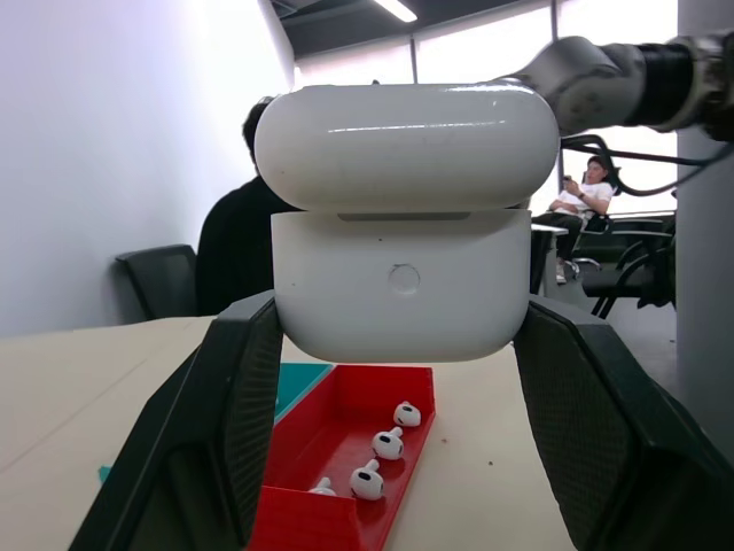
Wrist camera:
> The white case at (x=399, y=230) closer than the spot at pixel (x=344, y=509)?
Yes.
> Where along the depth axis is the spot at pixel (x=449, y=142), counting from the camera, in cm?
Depth: 7 centimetres.
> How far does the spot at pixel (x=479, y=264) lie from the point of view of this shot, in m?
It's about 0.08 metres away.
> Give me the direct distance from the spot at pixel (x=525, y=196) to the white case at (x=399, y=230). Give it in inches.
Somewhere around 1 inch.
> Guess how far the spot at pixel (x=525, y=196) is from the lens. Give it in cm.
I'd estimate 8 centimetres.
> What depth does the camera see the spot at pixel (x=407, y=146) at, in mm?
About 72 millimetres from the camera.
